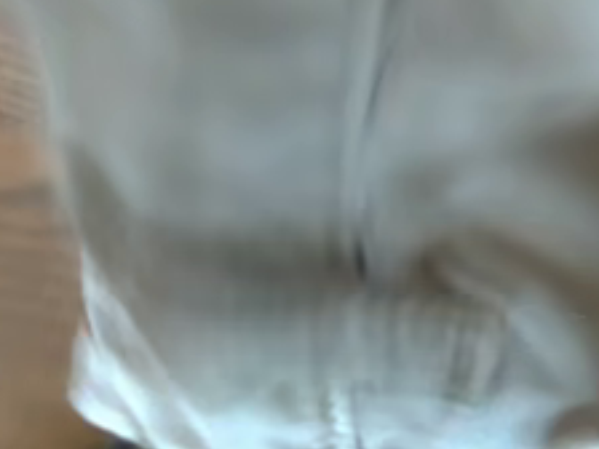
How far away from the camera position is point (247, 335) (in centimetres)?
17.7

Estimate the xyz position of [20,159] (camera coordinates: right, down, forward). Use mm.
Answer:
(-53, -13, 168)

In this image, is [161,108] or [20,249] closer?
[161,108]

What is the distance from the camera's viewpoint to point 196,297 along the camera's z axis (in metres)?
0.174

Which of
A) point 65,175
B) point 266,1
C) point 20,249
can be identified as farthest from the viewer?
point 20,249

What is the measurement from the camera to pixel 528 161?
0.458ft

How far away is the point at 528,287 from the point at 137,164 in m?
0.074

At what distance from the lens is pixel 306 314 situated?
6.75 inches

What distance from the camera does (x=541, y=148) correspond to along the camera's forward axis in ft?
0.448

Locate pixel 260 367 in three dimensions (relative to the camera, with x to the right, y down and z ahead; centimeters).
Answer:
(-0.8, 2.9, 18.2)

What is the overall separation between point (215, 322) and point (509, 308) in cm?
5.8

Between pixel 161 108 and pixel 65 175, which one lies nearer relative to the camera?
pixel 161 108

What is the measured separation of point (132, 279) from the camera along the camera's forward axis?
6.98 inches

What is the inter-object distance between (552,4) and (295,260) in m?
0.070

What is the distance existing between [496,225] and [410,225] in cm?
1.5

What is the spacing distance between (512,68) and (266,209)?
53 mm

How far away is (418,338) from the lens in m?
0.171

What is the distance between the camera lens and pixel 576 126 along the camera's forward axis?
0.432 ft

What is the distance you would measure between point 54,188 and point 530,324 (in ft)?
0.314

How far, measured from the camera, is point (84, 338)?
8.52 inches

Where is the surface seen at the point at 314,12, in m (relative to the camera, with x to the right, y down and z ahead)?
(0.002, -0.031, 0.127)

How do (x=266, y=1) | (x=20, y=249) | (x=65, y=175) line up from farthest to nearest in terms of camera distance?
1. (x=20, y=249)
2. (x=65, y=175)
3. (x=266, y=1)
